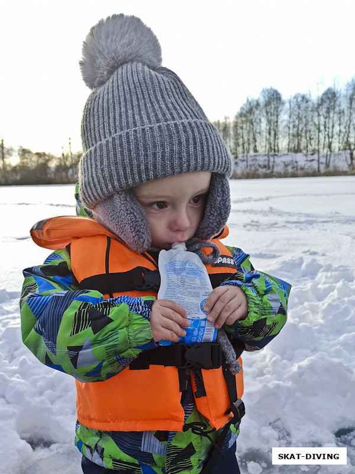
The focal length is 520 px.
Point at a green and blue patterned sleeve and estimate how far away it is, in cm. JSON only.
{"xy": [80, 322], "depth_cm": 67.6}
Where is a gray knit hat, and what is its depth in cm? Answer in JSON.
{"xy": [142, 131], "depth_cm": 77.3}
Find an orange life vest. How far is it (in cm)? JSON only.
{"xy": [128, 384], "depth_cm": 73.4}
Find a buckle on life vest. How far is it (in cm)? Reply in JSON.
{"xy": [202, 355], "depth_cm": 72.1}
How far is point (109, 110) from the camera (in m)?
0.80
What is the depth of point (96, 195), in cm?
80.3
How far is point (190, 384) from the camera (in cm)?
76.4
